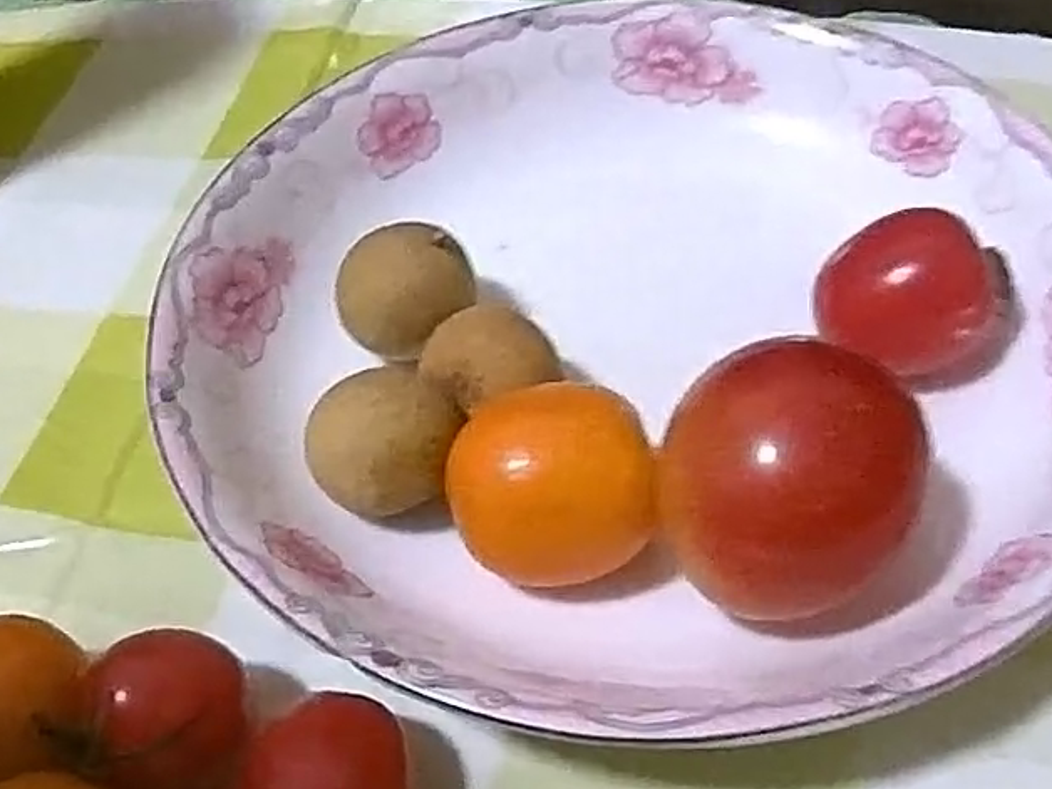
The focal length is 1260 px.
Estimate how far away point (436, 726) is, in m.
0.203
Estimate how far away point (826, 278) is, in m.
0.213
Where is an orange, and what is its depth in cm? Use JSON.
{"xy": [548, 478], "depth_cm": 18.8}
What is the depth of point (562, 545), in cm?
19.0
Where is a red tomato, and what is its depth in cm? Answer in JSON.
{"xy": [791, 469], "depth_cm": 16.7}
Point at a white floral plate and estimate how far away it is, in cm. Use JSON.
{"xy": [652, 168], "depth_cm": 26.0}
